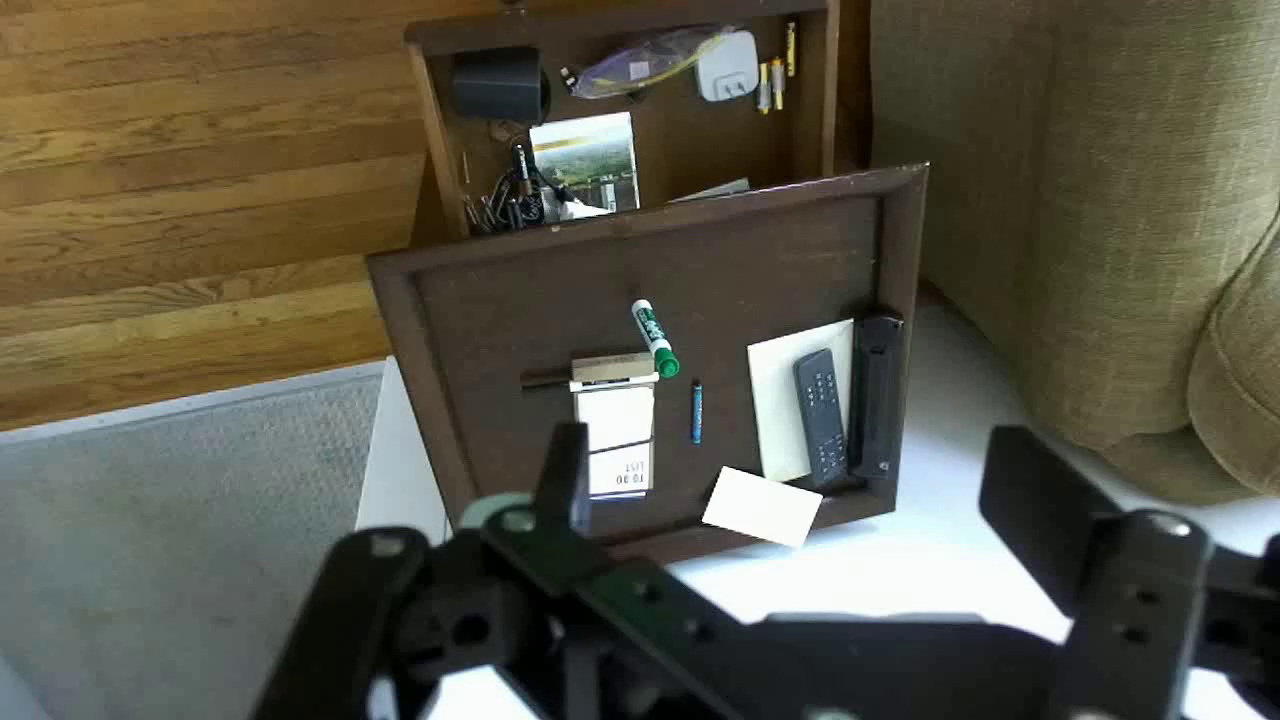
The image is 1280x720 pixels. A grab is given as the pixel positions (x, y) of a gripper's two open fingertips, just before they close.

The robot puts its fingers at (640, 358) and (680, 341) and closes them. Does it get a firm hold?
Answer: Yes

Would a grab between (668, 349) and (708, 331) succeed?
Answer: No

